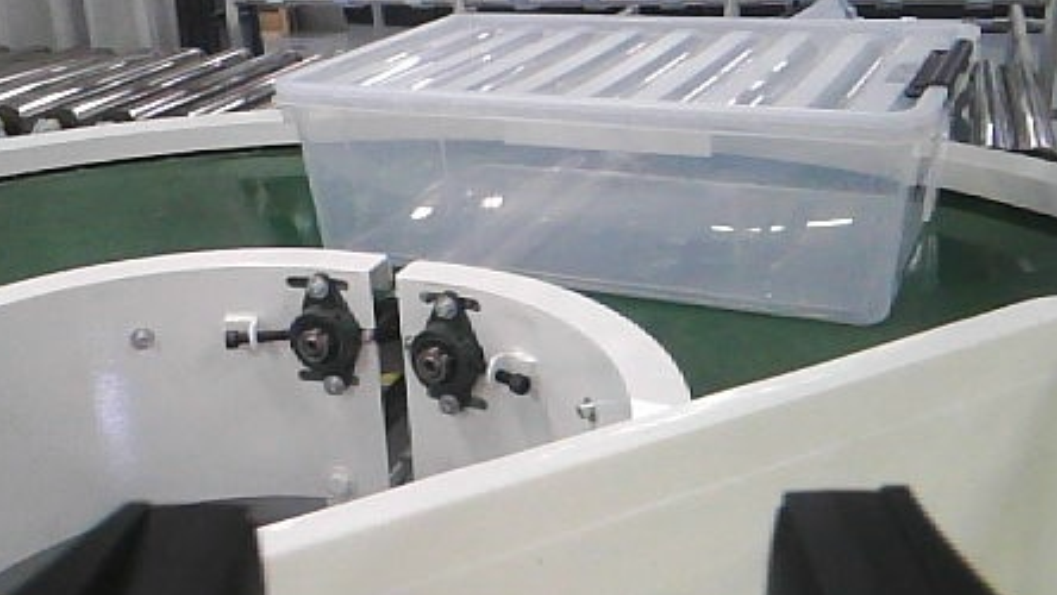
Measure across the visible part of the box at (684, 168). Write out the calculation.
Actual size ≈ 55.0 cm
Endpoints: (307, 164), (930, 172)
Size in the image = √((930 - 307)² + (172 - 164)²) = 623 px
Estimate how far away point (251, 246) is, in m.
1.185
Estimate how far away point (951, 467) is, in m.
0.383
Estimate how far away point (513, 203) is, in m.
1.016
